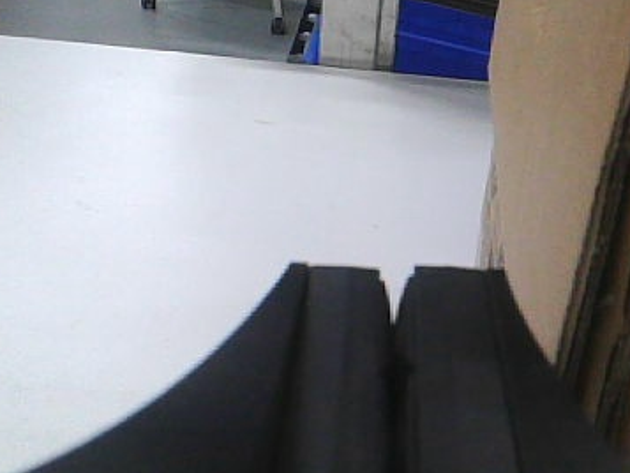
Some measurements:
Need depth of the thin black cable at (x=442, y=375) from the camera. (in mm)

Thin black cable not visible.

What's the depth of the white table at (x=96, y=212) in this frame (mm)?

About 526 mm.

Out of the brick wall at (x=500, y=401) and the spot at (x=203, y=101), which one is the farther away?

No brick wall visible.

